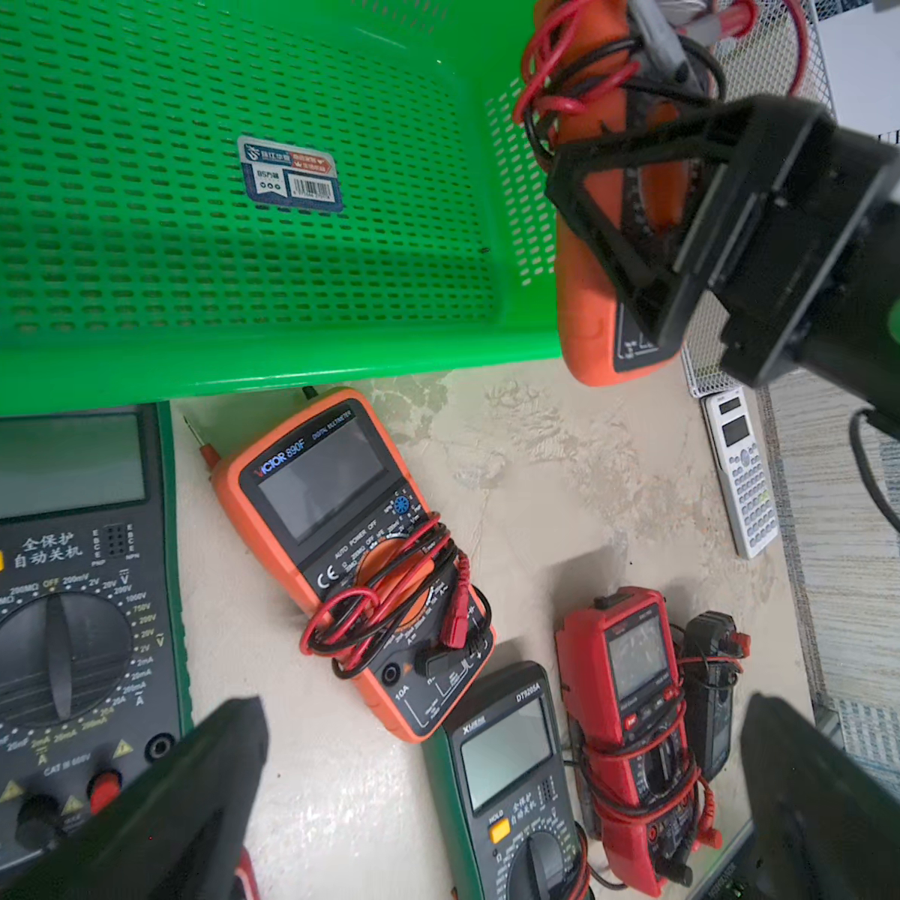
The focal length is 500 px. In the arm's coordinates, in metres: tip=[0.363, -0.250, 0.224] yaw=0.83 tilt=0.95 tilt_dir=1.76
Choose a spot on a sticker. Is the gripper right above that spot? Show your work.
Sticker: pixel (292, 174)
Going straight down, the gripper lands at: (246, 629)
Gap right in the picture ≈ -0.005 m, ignoring height (the point only appears right of the landing spot because of the viewpoint)
Gap up in the picture ≈ 0.230 m
Picture right, in the arm's axes = (cos(yaw), sin(yaw)) = (cos(0.83), sin(0.83)) = (0.675, 0.738)
Picture up, in the arm's axes = (-sin(yaw), cos(yaw)) = (-0.738, 0.675)
Move = gap right * picture right + gap up * picture up = -0.005 * (0.675, 0.738) + 0.230 * (-0.738, 0.675) = (-0.173, 0.152) m
Goal = tip + move = (0.363, -0.250) + (-0.173, 0.152) = (0.190, -0.098) m
Length of the move = sqrt((-0.173)^2 + 0.152^2) = 0.230 m
Lined up (within 0.02 m)? 0.230 >= 0.02, so no
